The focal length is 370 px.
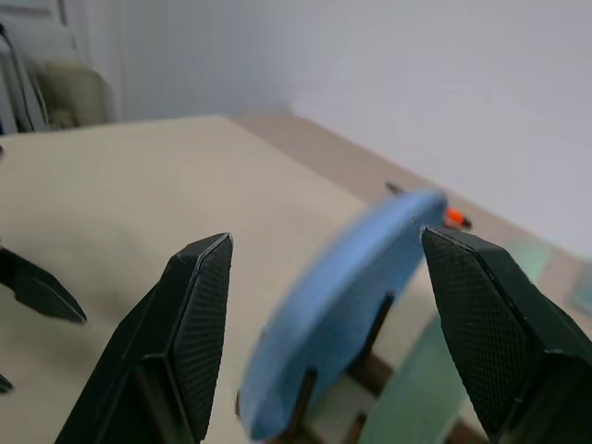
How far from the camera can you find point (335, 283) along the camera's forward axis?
14.3 cm

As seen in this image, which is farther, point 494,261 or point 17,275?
point 17,275

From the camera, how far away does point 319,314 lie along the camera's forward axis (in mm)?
142

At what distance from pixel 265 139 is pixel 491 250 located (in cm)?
72.2

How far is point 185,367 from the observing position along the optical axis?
0.064 m

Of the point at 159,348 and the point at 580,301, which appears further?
the point at 580,301

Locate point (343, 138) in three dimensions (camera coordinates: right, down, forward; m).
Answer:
(0.120, -0.189, 0.831)

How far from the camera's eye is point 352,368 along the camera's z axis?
304 mm

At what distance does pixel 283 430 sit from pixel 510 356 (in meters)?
0.213

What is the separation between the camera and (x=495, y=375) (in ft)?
0.220

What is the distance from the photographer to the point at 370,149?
79.4 centimetres

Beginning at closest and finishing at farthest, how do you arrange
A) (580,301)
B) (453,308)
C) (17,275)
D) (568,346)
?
(568,346)
(453,308)
(17,275)
(580,301)

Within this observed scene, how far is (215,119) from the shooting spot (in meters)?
0.807

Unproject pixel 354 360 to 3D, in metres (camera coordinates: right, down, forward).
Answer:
(0.053, 0.114, 0.300)

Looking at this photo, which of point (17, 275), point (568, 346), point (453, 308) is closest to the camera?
point (568, 346)

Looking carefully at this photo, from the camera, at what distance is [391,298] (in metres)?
0.278

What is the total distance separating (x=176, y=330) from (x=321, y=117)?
833mm

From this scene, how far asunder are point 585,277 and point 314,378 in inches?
20.37

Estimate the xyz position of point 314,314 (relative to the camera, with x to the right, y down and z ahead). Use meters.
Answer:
(0.009, 0.036, 0.142)

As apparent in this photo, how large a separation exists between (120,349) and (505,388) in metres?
0.067

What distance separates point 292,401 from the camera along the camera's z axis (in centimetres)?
20.7

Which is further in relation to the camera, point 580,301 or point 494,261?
point 580,301
